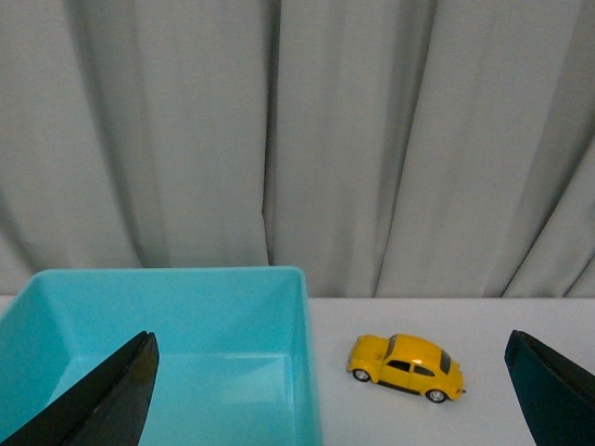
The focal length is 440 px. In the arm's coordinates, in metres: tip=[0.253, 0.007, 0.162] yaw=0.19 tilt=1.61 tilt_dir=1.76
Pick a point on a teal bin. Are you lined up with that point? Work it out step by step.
Teal bin: pixel (306, 334)
Going straight down, the gripper lands: below the picture
Gap right in the picture: about 0.009 m
Gap up in the picture: about 0.173 m
Picture right, in the arm's axes = (cos(yaw), sin(yaw)) = (cos(0.19), sin(0.19)) = (0.982, 0.189)
Picture up, in the arm's axes = (-sin(yaw), cos(yaw)) = (-0.189, 0.982)
Move = gap right * picture right + gap up * picture up = 0.009 * (0.982, 0.189) + 0.173 * (-0.189, 0.982) = (-0.024, 0.172) m
Target = tip + move = (0.253, 0.007) + (-0.024, 0.172) = (0.229, 0.179) m
Length of the move = sqrt((-0.024)^2 + 0.172^2) = 0.174 m
Lined up (within 0.02 m)? 0.174 >= 0.02, so no
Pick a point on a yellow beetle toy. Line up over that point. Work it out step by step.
Yellow beetle toy: pixel (408, 366)
Going straight down, the gripper lands: below the picture
Gap right in the picture: about 0.105 m
Gap up in the picture: about 0.213 m
Picture right, in the arm's axes = (cos(yaw), sin(yaw)) = (cos(0.19), sin(0.19)) = (0.982, 0.189)
Picture up, in the arm's axes = (-sin(yaw), cos(yaw)) = (-0.189, 0.982)
Move = gap right * picture right + gap up * picture up = 0.105 * (0.982, 0.189) + 0.213 * (-0.189, 0.982) = (0.063, 0.229) m
Target = tip + move = (0.253, 0.007) + (0.063, 0.229) = (0.316, 0.236) m
Length of the move = sqrt(0.063^2 + 0.229^2) = 0.238 m
Already lined up (within 0.02 m)? 0.238 >= 0.02, so no
